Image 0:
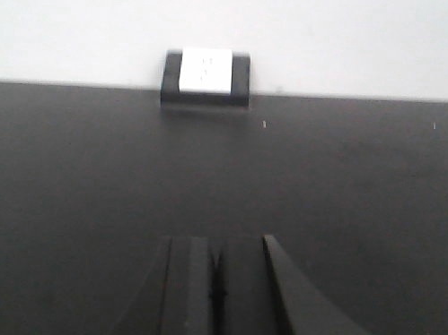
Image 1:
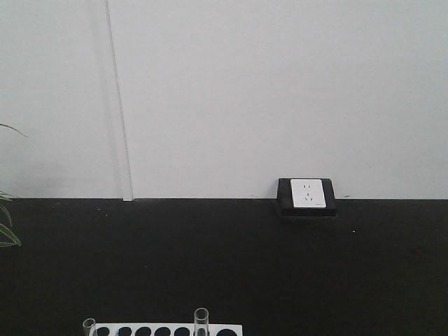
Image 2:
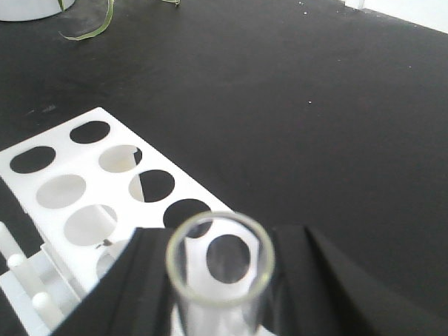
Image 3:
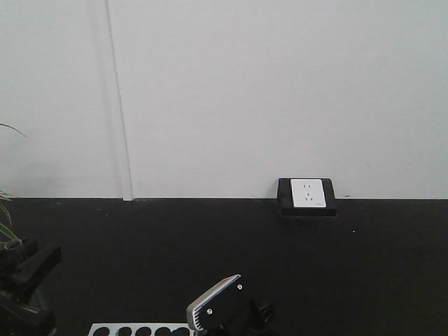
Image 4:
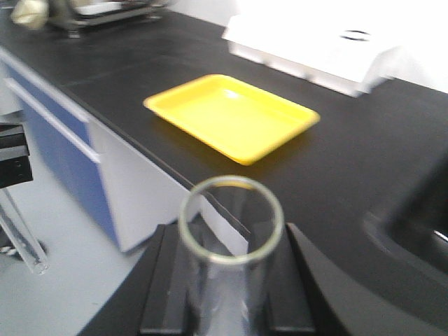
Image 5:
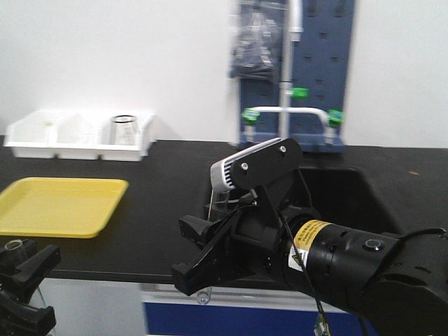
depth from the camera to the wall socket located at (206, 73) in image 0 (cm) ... 73.7
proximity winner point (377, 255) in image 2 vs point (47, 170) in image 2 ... point (47, 170) in image 2
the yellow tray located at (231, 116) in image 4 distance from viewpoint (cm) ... 83.9
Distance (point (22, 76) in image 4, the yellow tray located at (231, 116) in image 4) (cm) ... 88.7
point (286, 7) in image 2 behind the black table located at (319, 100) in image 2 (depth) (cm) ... 18.5
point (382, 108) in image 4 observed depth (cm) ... 87.5
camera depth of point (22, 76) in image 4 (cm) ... 126.9
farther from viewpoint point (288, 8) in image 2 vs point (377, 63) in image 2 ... point (288, 8) in image 2
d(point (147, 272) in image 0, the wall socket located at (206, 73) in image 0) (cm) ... 43.7
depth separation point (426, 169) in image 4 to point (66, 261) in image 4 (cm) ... 70.6
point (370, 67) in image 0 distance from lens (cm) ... 78.8
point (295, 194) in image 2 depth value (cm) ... 31.8
